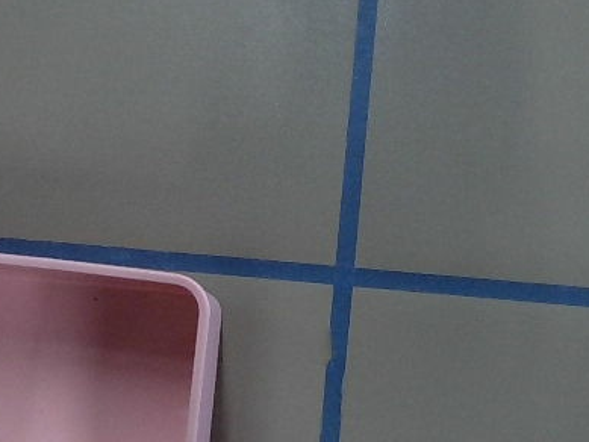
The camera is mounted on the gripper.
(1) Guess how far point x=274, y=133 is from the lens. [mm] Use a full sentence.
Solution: The estimated depth of point x=274, y=133 from the camera is 381 millimetres.
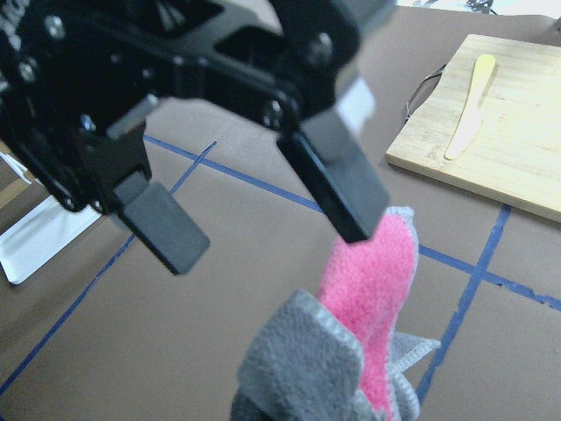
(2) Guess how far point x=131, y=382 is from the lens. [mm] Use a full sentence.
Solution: The estimated depth of point x=131, y=382 from the camera is 435 millimetres.
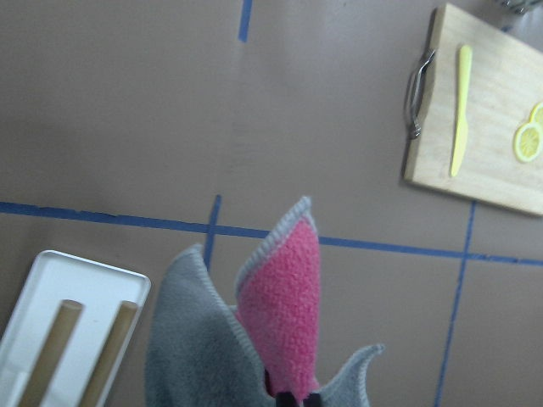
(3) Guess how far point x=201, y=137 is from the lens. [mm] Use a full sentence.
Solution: The estimated depth of point x=201, y=137 from the camera is 418 millimetres.
